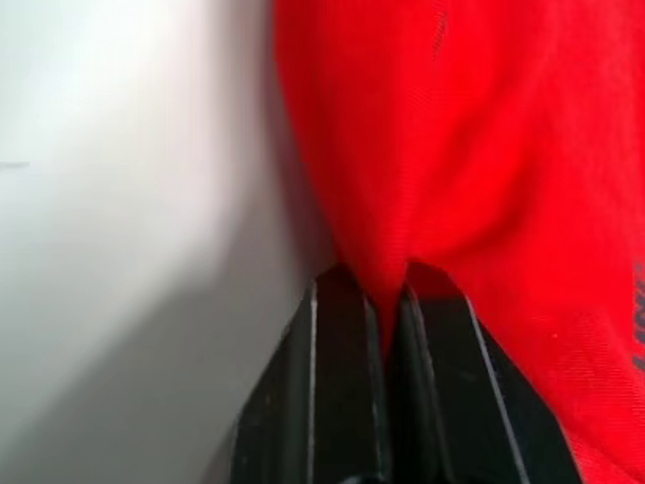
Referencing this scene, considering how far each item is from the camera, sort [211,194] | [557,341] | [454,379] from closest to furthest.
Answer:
1. [454,379]
2. [211,194]
3. [557,341]

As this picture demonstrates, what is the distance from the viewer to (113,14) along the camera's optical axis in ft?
0.26

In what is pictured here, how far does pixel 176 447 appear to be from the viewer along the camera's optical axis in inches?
3.10

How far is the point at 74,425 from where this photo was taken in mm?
72

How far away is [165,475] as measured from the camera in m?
0.08

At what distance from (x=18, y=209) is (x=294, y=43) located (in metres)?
0.04

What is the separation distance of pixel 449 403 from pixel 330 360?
0.01 m

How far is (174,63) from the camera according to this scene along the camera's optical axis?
8.5 cm

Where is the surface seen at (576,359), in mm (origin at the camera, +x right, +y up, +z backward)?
(47, -22, -113)

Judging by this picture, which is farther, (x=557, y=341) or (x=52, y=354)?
(x=557, y=341)

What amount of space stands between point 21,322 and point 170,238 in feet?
0.07

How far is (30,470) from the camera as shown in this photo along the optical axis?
2.71 inches

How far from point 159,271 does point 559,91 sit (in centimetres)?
9.2

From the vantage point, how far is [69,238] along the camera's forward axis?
0.242ft

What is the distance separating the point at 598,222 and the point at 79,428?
0.11 meters

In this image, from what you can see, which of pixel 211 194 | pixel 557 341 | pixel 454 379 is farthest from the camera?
pixel 557 341

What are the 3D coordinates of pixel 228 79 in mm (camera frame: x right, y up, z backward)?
(-14, 24, -90)

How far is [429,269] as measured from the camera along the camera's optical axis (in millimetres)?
83

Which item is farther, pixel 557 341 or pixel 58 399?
pixel 557 341

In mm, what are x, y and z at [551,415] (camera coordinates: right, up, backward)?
(24, -18, -65)

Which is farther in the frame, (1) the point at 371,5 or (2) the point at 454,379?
(1) the point at 371,5

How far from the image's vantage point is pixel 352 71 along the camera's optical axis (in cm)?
8.6
